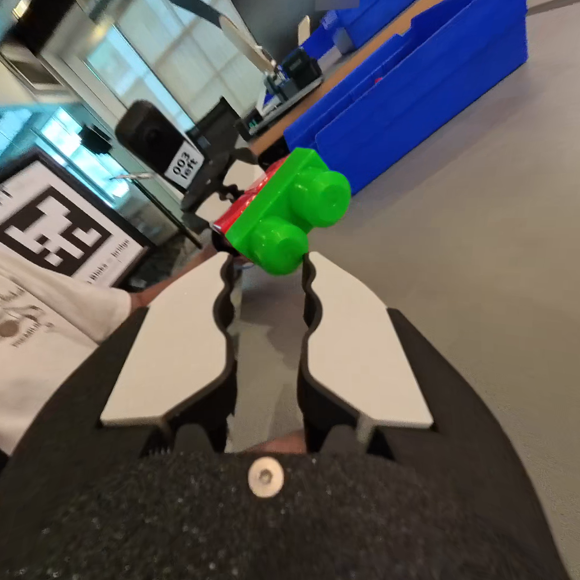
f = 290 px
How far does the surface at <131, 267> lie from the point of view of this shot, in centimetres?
65.8
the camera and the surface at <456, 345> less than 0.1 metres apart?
no
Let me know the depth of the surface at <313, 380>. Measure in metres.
0.072
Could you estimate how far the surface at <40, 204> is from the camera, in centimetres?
53.9
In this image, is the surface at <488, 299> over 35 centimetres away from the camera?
no
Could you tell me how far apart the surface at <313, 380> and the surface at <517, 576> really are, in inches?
1.6
